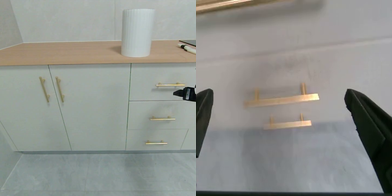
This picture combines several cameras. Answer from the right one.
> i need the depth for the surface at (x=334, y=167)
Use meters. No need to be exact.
0.71 m.
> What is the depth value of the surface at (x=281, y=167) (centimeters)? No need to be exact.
72 cm.
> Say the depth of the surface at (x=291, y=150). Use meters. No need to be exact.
0.74 m.
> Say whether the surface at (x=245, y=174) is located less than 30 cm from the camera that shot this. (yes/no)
No.
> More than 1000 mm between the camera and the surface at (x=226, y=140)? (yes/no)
No.
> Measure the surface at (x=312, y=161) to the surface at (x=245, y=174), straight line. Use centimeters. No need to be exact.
28 cm.
